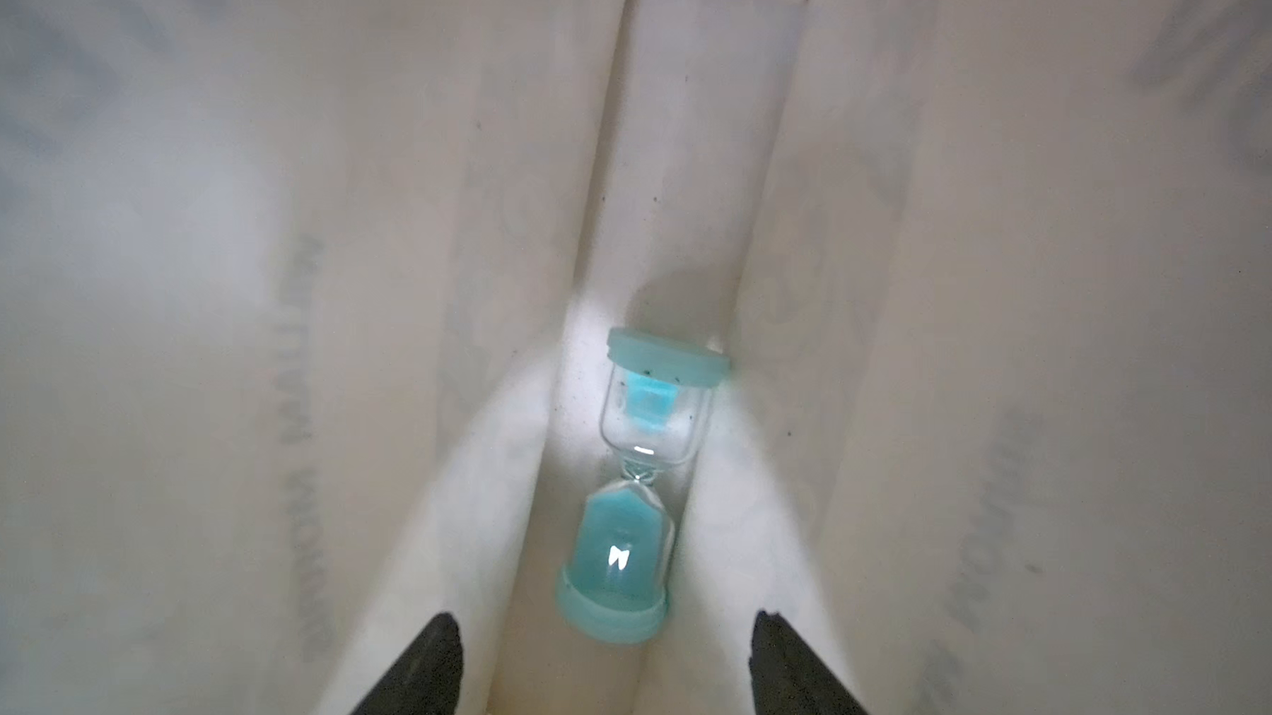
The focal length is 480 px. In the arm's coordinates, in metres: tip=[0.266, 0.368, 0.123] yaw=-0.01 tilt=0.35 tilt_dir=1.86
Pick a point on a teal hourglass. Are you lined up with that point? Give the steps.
Teal hourglass: pixel (640, 481)
Spot straight below the gripper: (653, 467)
Gap right in the picture ≈ -0.005 m
Gap up in the picture ≈ -0.006 m
Picture right, in the arm's axes = (cos(yaw), sin(yaw)) = (cos(-0.01), sin(-0.01)) = (1.000, -0.010)
Picture up, in the arm's axes = (-sin(yaw), cos(yaw)) = (0.010, 1.000)
Move = gap right * picture right + gap up * picture up = -0.005 * (1.000, -0.010) + (-0.006) * (0.010, 1.000) = (-0.005, -0.006) m
New position = tip + move = (0.266, 0.368) + (-0.005, -0.006) = (0.261, 0.362) m
Length of the move = sqrt((-0.005)^2 + (-0.006)^2) = 0.008 m
Lined up (within 0.02 m)? 0.008 < 0.02, so yes
